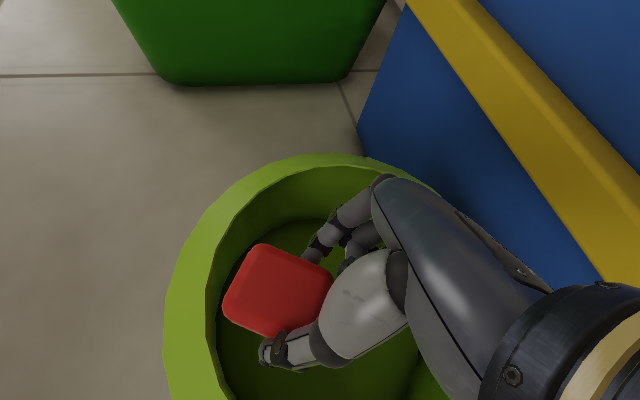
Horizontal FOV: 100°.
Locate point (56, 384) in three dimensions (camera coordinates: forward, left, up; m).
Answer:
(0.264, 0.257, -0.180)

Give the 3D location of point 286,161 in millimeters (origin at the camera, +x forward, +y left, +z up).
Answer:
(262, 32, 37)

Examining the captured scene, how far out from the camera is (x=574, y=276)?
188 mm

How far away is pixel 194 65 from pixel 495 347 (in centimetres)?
51.6

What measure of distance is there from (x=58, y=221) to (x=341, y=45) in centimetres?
48.6

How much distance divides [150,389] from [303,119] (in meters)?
0.426

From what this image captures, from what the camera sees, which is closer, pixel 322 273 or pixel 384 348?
pixel 322 273

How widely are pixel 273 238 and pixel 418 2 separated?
0.307 metres

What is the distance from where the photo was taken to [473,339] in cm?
6.5

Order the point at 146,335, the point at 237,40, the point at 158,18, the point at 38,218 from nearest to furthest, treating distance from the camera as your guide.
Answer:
the point at 146,335 → the point at 38,218 → the point at 158,18 → the point at 237,40

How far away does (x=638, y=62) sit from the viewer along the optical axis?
144mm

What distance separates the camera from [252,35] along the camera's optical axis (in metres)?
0.416

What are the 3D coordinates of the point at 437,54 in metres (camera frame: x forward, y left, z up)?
(0.278, -0.120, 0.149)

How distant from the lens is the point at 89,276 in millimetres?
313

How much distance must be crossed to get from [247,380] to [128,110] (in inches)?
17.03

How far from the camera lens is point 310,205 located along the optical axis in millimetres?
353

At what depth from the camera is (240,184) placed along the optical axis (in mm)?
240

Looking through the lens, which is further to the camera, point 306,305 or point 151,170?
point 151,170

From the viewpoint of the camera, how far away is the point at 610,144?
0.524 ft

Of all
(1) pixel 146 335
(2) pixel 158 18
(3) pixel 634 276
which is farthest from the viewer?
(2) pixel 158 18

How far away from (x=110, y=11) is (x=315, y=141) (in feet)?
1.647

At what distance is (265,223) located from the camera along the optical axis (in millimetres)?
340

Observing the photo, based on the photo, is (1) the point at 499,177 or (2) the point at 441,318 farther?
(1) the point at 499,177
